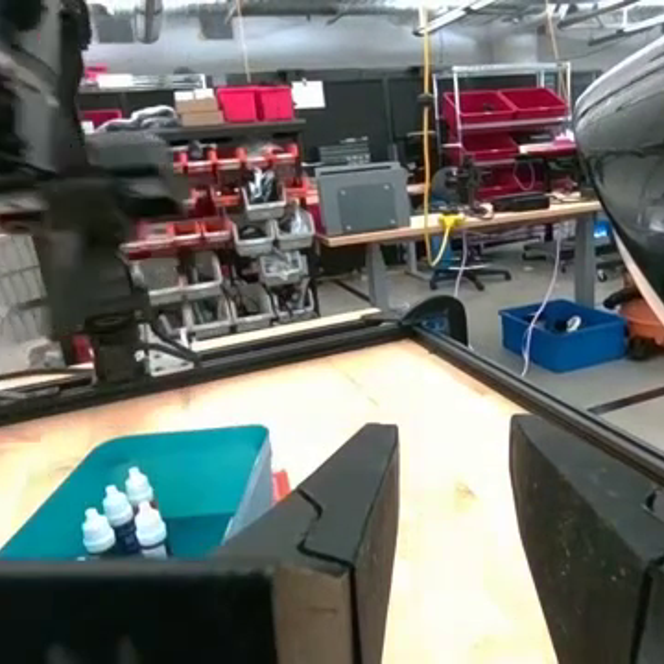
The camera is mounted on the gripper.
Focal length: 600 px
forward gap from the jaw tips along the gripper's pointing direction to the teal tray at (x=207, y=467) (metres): 0.260
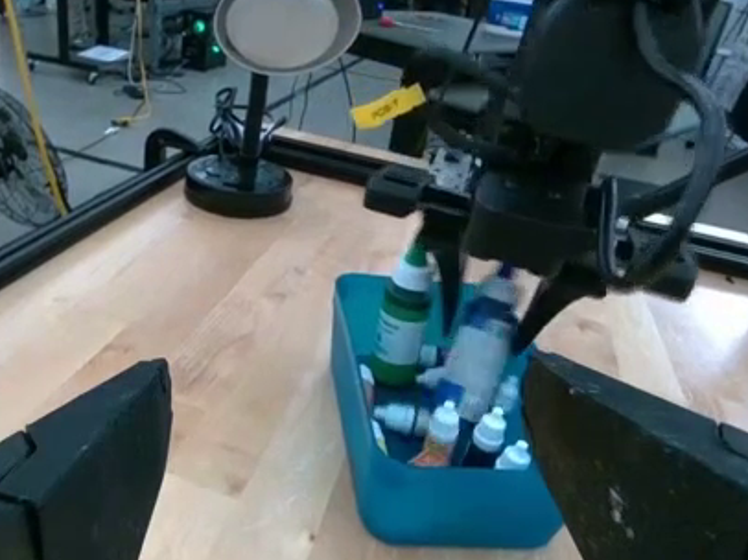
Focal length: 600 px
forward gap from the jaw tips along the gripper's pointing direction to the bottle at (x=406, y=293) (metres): 0.259
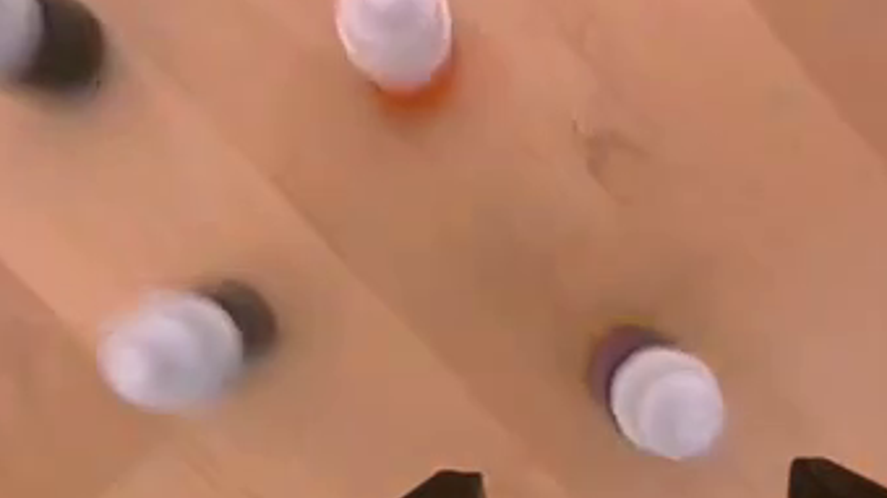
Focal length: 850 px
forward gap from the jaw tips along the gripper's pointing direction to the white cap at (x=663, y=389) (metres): 0.037
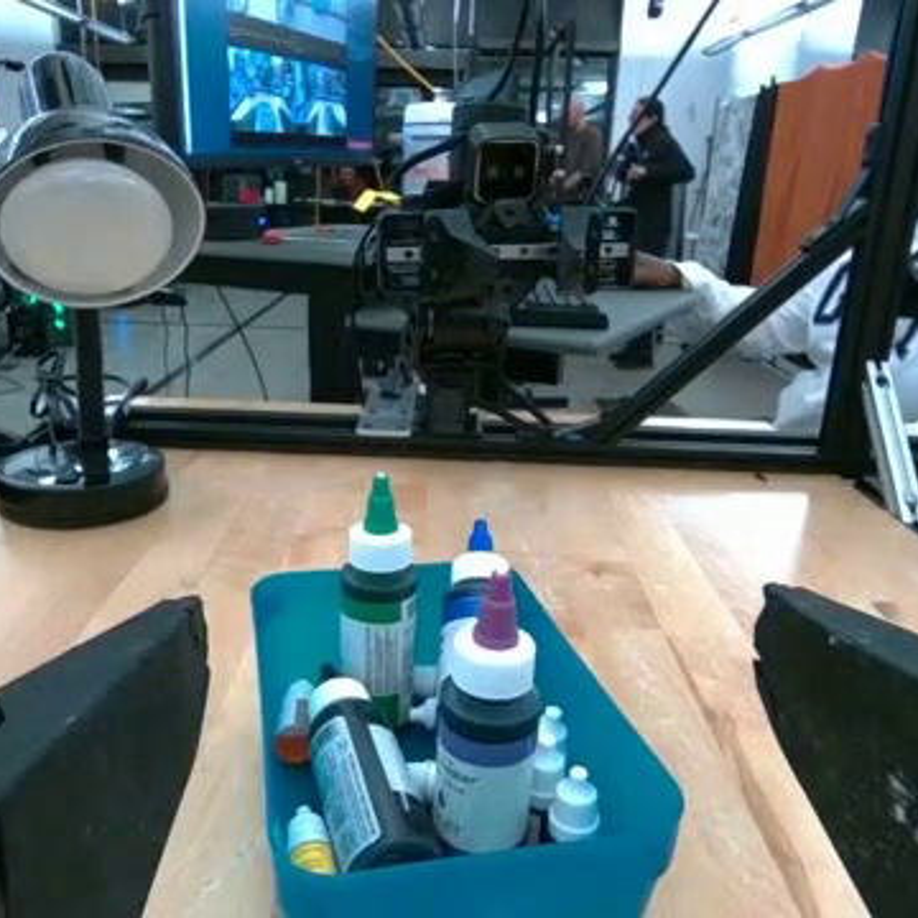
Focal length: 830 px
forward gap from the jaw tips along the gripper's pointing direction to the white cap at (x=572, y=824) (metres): 0.122
